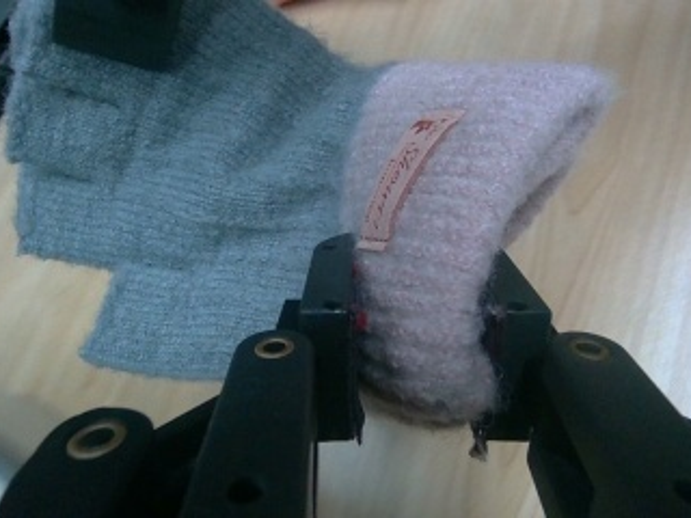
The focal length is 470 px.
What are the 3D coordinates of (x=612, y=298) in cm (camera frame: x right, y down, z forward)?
(10.6, 1.6, 18.3)

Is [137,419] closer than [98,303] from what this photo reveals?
Yes

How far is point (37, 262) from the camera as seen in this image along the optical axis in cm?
32.8

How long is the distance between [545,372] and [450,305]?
20mm

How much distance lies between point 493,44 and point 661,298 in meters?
0.157

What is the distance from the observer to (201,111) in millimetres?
127

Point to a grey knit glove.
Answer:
(227, 206)

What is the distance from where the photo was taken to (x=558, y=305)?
0.190m

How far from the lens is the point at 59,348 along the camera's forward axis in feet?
0.950

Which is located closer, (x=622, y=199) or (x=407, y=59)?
(x=622, y=199)

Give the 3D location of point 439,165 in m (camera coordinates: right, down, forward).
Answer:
(0.019, -0.019, 0.094)

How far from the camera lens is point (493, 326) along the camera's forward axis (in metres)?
0.078

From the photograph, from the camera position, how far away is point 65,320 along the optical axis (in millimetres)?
296

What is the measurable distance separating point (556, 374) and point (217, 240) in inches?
3.32

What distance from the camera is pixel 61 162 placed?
0.372 feet

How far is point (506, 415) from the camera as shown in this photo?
0.255ft

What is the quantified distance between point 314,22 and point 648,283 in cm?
25.5

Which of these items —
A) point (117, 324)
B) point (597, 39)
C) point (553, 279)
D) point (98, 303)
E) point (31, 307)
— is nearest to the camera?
point (117, 324)
